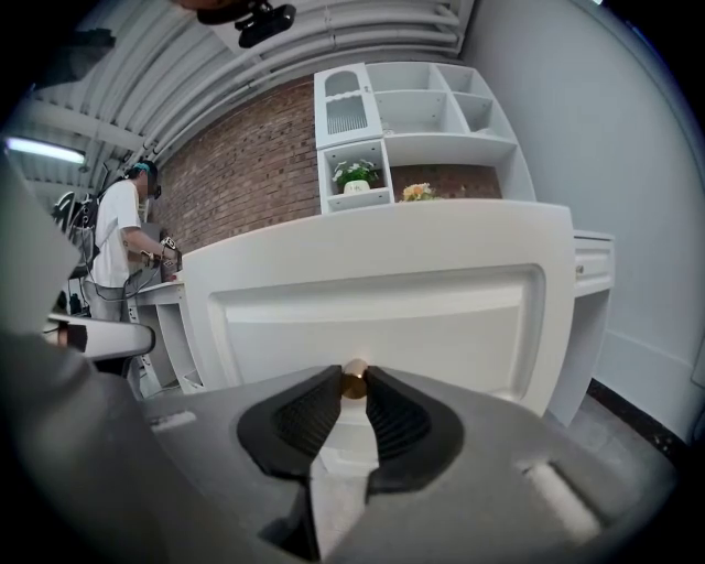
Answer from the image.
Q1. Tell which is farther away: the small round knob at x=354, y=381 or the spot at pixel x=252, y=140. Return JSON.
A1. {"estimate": "spot at pixel x=252, y=140"}

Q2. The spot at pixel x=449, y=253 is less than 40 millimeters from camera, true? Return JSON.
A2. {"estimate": false}

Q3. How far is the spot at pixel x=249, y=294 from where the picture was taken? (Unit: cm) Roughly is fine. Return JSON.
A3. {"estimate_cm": 12}

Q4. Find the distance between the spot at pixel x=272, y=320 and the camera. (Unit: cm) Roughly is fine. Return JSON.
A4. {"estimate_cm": 12}

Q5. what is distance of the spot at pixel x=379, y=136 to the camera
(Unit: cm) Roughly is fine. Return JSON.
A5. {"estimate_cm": 58}

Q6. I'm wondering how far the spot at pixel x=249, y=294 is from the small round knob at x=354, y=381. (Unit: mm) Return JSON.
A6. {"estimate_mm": 103}

